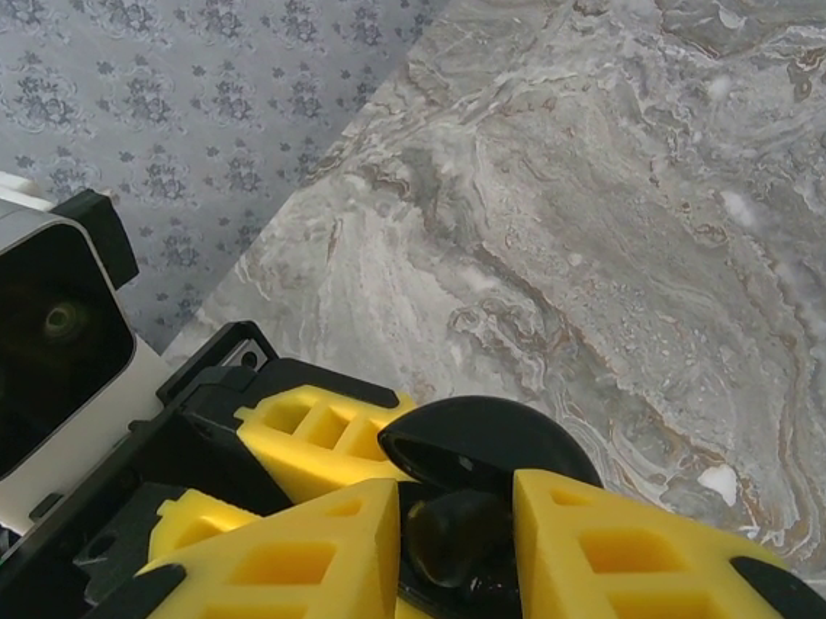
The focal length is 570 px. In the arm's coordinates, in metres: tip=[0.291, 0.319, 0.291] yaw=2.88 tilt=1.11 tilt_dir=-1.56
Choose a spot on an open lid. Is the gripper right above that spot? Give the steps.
Open lid: pixel (484, 445)
Where the gripper would land: (459, 501)
Gap right in the picture ~ 0.003 m
Gap up in the picture ~ 0.010 m
Picture right, in the arm's axes = (cos(yaw), sin(yaw)) = (cos(2.88), sin(2.88)) = (-0.966, 0.259)
Picture up, in the arm's axes = (-sin(yaw), cos(yaw)) = (-0.259, -0.966)
Move = gap right * picture right + gap up * picture up = 0.003 * (-0.966, 0.259) + 0.010 * (-0.259, -0.966) = (-0.005, -0.009) m
Target = tip + move = (0.291, 0.319) + (-0.005, -0.009) = (0.286, 0.310) m
Distance to move = sqrt((-0.005)**2 + (-0.009)**2) = 0.010 m
Lined up (within 0.02 m)? 0.010 < 0.02, so yes
